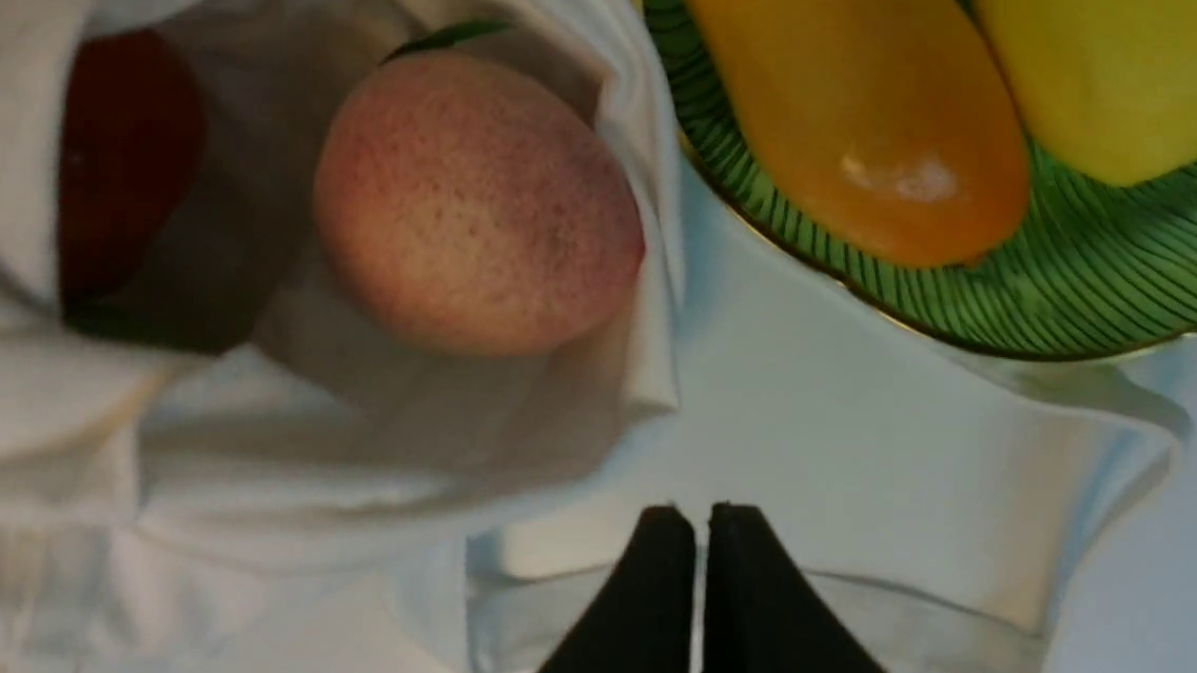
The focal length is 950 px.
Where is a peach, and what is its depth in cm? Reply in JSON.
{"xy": [474, 204], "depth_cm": 20.6}
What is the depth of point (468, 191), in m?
0.206
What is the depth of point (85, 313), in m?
0.257
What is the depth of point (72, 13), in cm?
17.2
